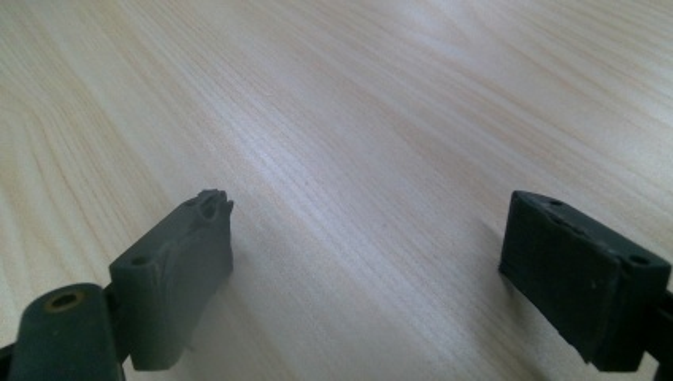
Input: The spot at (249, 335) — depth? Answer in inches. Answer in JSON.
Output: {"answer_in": 3.7}
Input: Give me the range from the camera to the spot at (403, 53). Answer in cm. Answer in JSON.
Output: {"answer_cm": 14.7}
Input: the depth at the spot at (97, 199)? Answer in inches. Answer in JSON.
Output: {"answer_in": 4.5}
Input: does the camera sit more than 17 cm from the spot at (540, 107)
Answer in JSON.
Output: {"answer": false}
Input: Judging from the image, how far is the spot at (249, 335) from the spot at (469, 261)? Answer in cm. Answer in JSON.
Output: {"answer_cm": 6.7}
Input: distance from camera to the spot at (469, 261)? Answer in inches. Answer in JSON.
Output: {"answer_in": 4.1}
